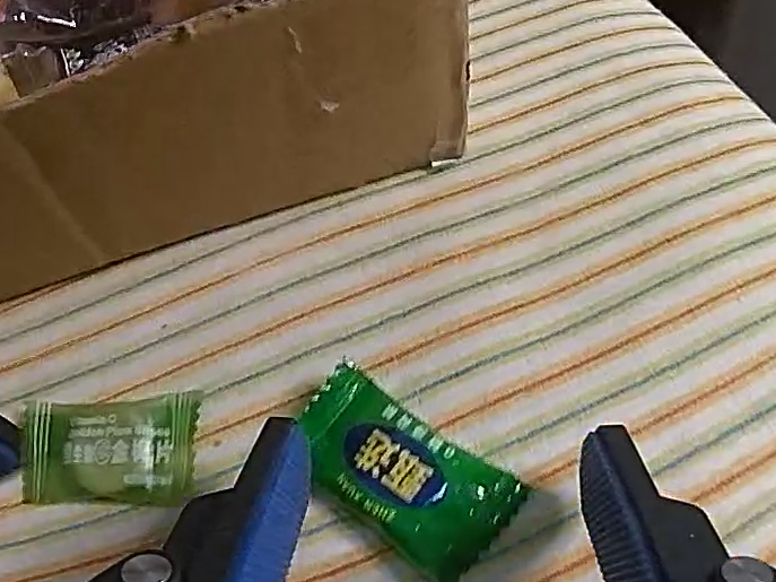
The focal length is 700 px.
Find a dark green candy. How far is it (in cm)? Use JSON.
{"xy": [417, 477], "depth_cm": 12.9}
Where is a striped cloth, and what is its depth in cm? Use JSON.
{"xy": [660, 251], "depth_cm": 16.2}
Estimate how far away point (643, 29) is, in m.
0.210
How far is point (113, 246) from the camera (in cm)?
16.0
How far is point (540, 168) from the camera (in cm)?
18.1
